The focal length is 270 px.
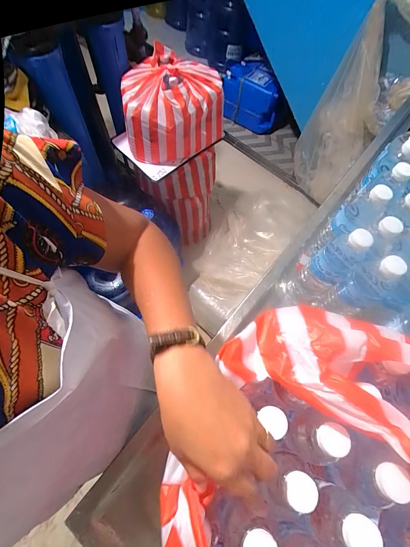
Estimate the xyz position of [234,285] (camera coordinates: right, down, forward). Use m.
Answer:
(0.120, 0.049, 1.105)

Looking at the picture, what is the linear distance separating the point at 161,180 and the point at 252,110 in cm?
148.4

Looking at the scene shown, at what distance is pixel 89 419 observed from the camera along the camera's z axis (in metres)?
0.291

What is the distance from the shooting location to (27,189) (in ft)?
0.712

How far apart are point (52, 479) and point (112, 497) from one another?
0.720 ft

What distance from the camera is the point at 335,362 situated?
0.286 meters

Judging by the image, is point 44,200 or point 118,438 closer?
point 44,200

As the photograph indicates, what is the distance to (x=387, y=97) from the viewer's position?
3.999 ft

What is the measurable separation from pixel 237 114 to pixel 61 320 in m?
2.406

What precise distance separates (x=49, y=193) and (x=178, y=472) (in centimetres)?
29.6

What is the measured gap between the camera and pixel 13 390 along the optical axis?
21.5cm

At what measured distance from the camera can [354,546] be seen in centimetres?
24.5

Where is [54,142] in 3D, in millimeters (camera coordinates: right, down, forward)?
(-138, -120, 248)

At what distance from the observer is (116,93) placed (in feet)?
3.272

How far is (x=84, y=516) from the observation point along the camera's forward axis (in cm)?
40.0

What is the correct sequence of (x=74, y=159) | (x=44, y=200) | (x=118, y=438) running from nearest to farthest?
(x=44, y=200) → (x=74, y=159) → (x=118, y=438)

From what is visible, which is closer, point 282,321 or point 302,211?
point 282,321

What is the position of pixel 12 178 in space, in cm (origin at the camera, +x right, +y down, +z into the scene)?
(-14.8, -7.2, 20.7)

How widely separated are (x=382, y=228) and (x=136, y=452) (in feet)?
1.743

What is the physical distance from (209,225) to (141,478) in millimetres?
1435

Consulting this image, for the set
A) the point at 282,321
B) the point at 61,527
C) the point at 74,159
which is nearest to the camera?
the point at 74,159

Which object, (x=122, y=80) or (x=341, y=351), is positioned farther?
(x=122, y=80)

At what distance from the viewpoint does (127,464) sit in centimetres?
43.2
